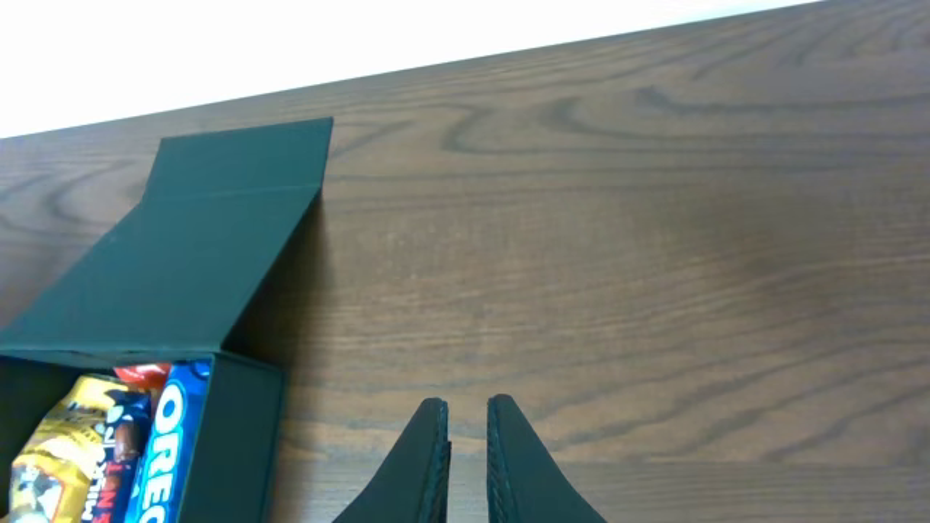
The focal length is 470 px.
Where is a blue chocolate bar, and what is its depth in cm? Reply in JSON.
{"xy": [160, 478], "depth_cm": 27.8}
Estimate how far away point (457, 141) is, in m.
0.413
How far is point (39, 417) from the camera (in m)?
0.367
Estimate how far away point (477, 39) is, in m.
0.441
